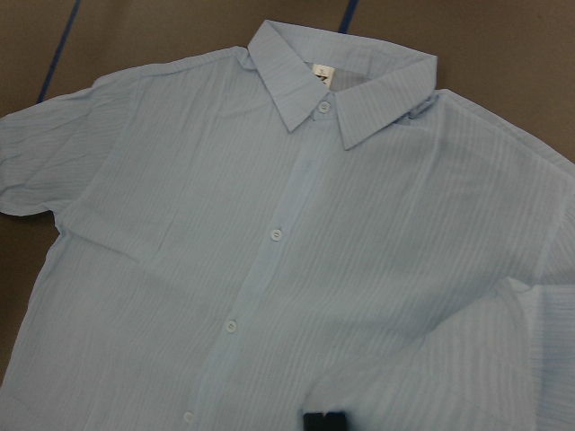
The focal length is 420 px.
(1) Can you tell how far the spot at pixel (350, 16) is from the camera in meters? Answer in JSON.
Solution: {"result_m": 0.458}
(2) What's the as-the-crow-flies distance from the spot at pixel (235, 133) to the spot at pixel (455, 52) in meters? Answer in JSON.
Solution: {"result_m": 0.248}
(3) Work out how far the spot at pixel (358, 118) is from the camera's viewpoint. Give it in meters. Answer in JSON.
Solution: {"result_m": 0.437}
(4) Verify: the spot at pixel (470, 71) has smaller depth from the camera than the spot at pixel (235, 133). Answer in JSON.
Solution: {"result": true}
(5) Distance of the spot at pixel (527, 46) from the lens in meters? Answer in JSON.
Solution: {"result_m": 0.399}
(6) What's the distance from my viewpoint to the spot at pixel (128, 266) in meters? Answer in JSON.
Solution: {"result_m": 0.496}
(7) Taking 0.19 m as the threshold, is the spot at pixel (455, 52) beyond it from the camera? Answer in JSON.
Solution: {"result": true}
